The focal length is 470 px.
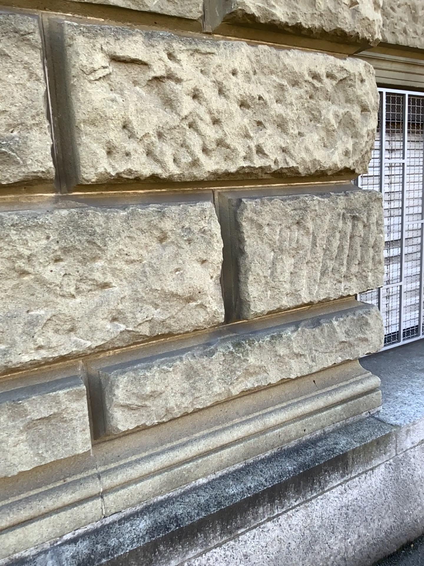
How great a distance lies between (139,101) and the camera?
1379 millimetres

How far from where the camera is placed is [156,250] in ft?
4.77

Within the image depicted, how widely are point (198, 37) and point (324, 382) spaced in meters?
1.40

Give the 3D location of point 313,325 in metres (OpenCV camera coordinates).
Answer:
(0.40, 0.19, 1.86)

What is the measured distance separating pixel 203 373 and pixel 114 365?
30 centimetres

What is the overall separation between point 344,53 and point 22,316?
157 centimetres

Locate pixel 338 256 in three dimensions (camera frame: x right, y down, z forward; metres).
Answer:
(0.50, -0.08, 1.87)

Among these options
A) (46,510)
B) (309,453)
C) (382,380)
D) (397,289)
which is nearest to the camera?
(46,510)

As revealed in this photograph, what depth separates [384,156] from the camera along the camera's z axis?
293cm

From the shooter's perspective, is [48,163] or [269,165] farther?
[269,165]

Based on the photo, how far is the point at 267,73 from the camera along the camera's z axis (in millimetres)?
1612

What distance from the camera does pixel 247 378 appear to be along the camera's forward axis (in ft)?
5.57

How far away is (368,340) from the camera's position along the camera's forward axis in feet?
6.58

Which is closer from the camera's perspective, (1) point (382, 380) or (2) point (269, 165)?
(2) point (269, 165)

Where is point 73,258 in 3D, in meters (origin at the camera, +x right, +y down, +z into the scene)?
(-0.39, -0.05, 1.32)

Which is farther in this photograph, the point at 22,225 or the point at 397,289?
the point at 397,289

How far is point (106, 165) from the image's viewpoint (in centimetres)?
136

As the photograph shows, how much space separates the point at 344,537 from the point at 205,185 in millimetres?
1512

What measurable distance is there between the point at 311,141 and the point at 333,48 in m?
0.42

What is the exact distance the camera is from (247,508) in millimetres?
1616

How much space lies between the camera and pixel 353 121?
1.85m

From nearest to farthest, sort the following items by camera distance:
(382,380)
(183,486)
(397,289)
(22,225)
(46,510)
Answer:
(22,225) < (46,510) < (183,486) < (382,380) < (397,289)

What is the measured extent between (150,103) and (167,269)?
50cm
